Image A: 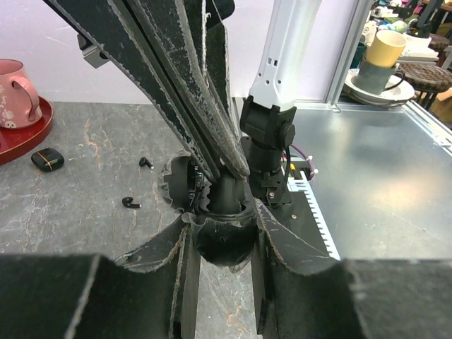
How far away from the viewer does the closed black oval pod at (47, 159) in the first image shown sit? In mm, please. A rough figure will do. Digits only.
487
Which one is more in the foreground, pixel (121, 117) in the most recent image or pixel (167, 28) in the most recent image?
pixel (167, 28) in the most recent image
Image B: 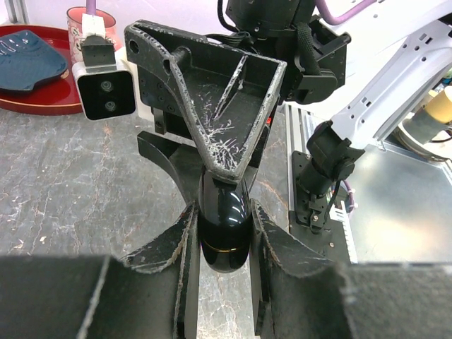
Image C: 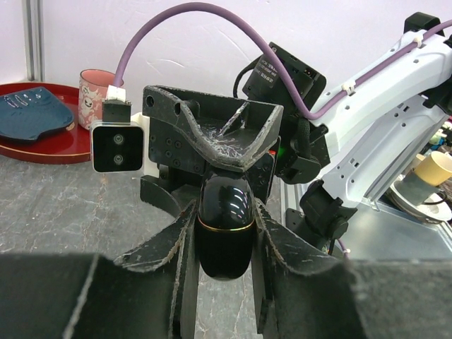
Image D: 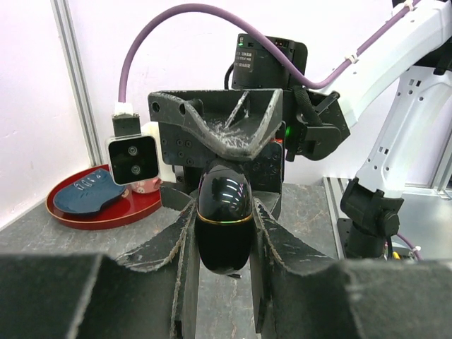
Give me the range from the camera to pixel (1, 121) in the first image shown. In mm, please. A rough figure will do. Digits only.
559
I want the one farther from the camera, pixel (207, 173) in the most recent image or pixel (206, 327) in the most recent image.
pixel (206, 327) in the most recent image
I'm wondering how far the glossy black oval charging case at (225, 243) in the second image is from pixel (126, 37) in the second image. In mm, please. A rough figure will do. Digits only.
137
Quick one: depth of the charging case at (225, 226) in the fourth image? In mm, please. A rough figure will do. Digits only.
104
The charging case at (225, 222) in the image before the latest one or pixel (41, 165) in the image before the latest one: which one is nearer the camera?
charging case at (225, 222) in the image before the latest one
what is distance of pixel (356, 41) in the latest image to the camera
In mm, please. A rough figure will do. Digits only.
641
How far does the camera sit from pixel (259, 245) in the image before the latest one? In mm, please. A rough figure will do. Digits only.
103
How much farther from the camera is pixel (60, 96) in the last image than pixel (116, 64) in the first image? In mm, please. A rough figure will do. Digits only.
677
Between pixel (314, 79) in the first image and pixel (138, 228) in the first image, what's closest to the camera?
pixel (138, 228) in the first image
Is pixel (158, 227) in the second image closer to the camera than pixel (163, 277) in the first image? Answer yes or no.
no
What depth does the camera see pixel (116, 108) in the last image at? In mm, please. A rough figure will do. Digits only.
255
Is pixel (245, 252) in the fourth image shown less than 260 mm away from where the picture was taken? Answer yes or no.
yes
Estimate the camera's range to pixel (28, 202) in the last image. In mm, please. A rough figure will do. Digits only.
692
